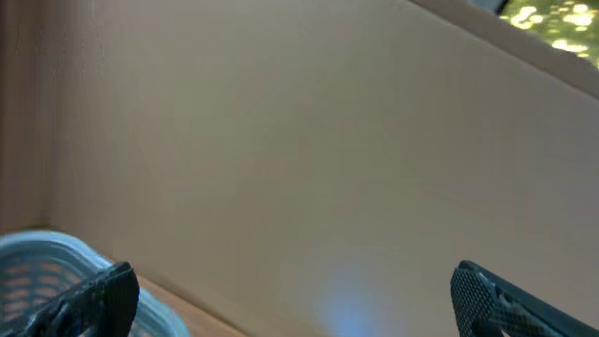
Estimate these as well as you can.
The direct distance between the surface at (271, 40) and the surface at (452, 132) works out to 12.4 in.
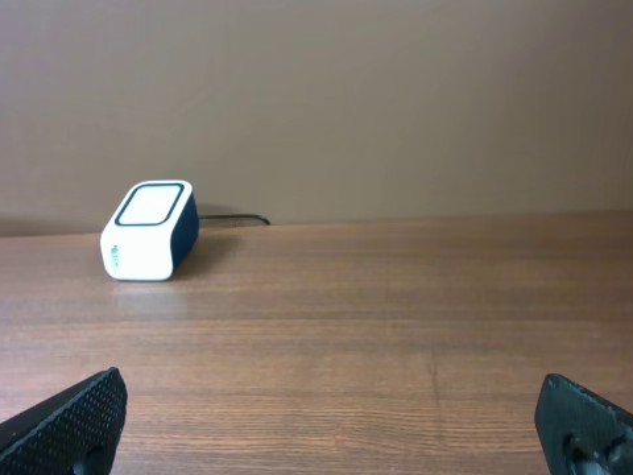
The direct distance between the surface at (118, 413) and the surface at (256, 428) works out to 9.5 in.
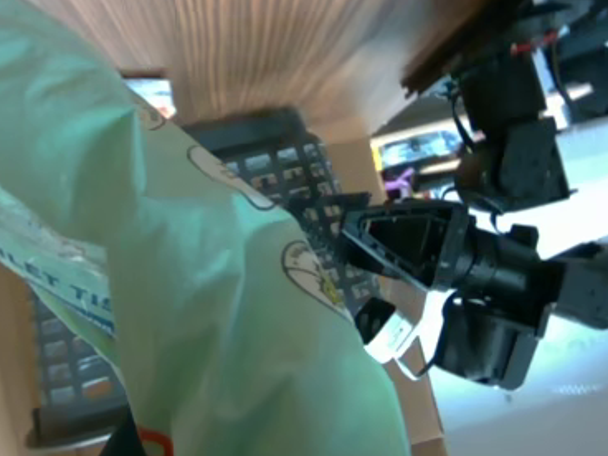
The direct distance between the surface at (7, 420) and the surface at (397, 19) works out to 38.0 in.
